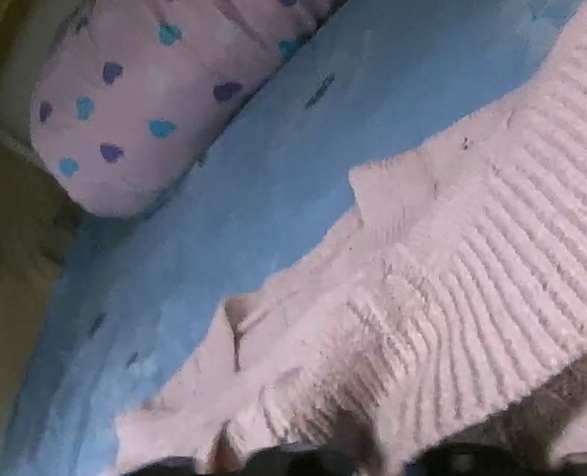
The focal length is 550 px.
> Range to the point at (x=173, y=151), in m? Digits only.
0.912
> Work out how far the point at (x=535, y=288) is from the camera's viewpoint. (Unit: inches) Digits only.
4.6
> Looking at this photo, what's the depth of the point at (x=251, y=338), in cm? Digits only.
34.7
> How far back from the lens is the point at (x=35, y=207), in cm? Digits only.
159.7
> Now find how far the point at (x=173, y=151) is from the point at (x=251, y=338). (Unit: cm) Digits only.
62.8
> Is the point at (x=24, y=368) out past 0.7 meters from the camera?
Yes
